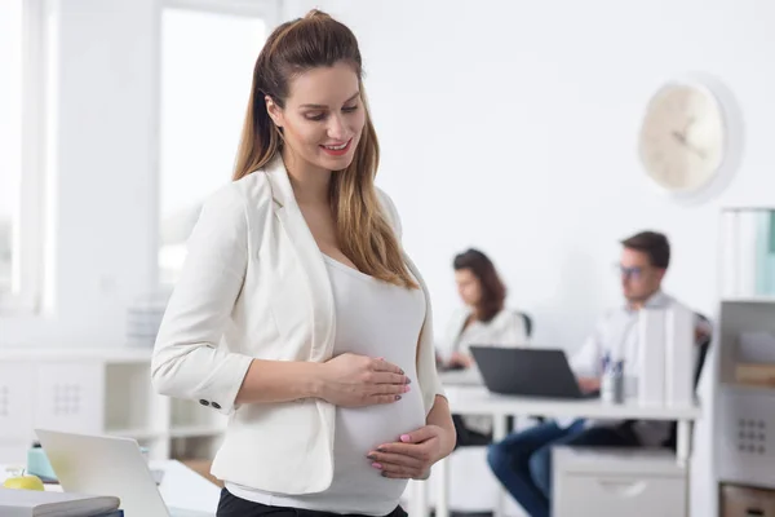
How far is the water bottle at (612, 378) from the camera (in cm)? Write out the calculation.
Endpoints: (612, 360), (612, 403)
Actual size ≈ 14.0 cm
Size in the image = 403 - 360 = 43 px
Focal length ≈ 1920 px
Distance = focal length × actual size / size in the image = 1920 × 14.0 / 43 = 625.1 cm
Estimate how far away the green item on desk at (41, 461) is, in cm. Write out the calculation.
Endpoints: (34, 441), (53, 483)
Actual size ≈ 9.1 cm
Size in the image = √((53 - 34)² + (483 - 441)²) = 46 px
Distance = focal length × actual size / size in the image = 1920 × 9.1 / 46 = 379.8 cm
